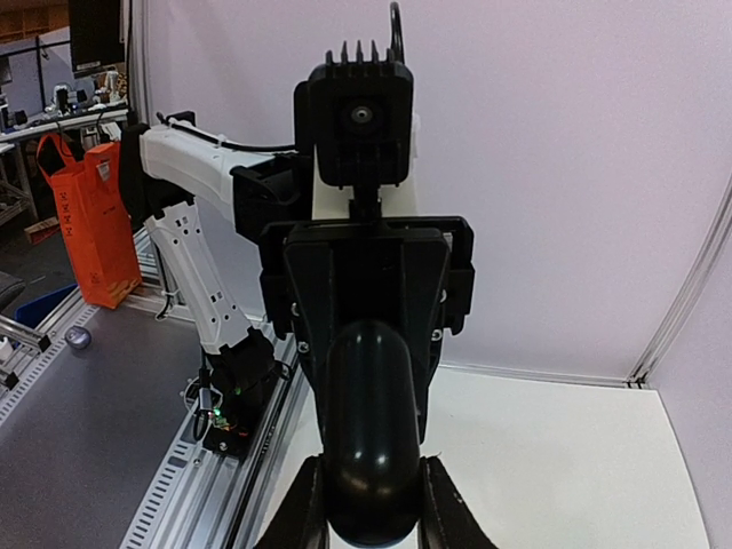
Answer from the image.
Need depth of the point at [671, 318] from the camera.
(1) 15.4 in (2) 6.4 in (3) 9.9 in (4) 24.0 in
(4) 24.0 in
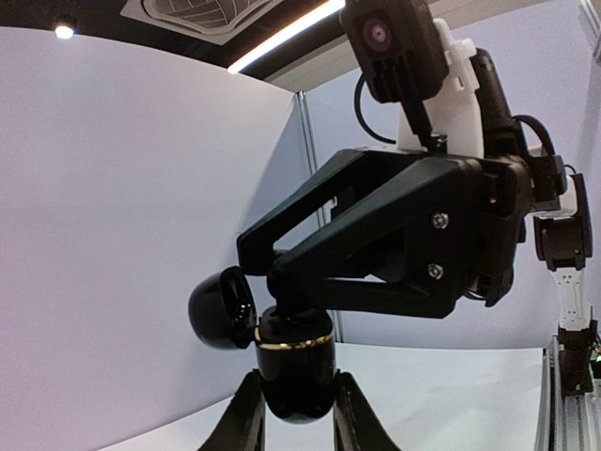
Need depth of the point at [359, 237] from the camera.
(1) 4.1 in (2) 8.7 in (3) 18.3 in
(1) 4.1 in
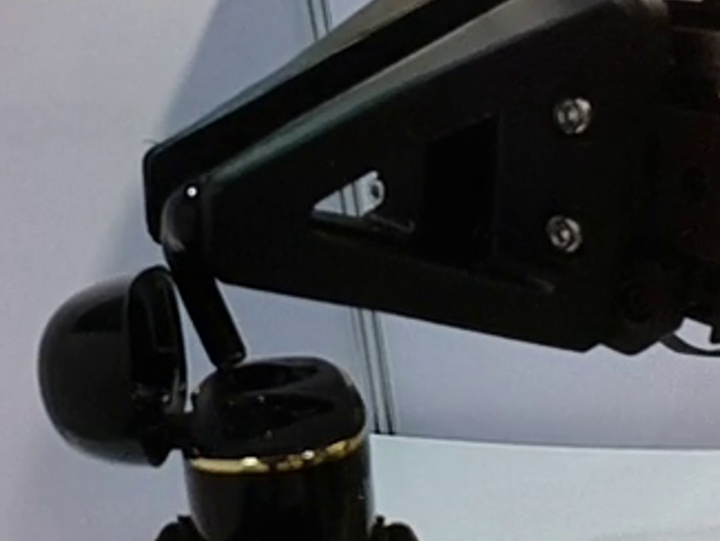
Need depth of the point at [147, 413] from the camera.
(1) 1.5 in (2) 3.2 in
(2) 3.2 in
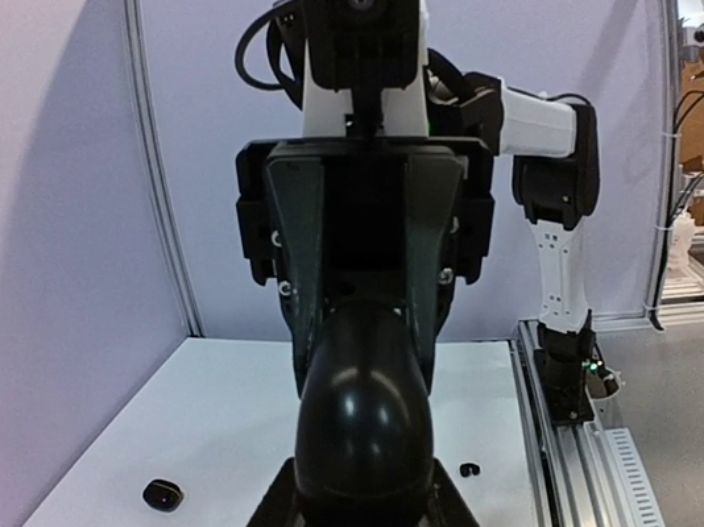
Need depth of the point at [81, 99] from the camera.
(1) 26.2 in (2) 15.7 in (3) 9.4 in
(1) 26.2 in
